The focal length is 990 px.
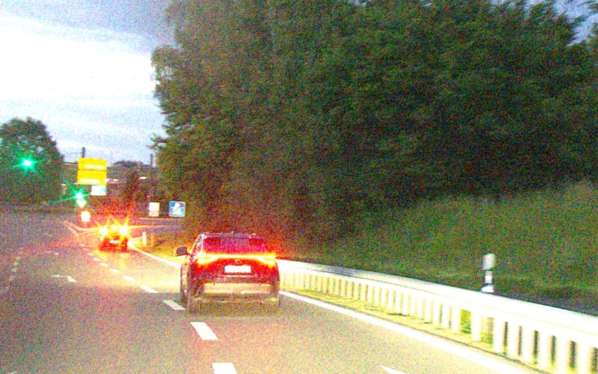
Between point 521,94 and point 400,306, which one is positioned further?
point 521,94

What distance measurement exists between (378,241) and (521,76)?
941cm

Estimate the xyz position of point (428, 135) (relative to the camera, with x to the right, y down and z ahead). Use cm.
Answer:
(432, -164, 3295)

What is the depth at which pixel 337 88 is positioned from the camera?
1372 inches

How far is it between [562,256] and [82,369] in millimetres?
7990

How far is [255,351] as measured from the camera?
46.5 feet

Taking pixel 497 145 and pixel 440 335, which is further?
pixel 497 145

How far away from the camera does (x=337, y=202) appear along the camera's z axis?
118ft

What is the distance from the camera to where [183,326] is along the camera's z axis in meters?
17.8

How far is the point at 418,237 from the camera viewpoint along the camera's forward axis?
28.4 meters

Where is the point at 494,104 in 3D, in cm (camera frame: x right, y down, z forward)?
(635, -257, 3205)

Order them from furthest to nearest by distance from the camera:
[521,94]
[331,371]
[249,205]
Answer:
[249,205] > [521,94] > [331,371]

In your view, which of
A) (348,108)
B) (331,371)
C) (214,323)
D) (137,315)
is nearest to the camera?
(331,371)

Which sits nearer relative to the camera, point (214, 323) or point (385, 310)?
point (214, 323)

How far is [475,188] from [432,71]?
14.4 feet

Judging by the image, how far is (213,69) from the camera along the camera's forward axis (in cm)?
6467

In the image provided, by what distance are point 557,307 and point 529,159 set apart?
22.9 m

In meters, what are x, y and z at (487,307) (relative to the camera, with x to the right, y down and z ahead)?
(2.76, 1.67, 14.33)

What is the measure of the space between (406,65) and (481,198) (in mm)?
6063

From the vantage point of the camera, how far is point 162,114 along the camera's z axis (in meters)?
69.4

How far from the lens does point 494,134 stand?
3105 centimetres

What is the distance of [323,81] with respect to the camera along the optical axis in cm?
3593

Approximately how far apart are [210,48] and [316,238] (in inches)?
972
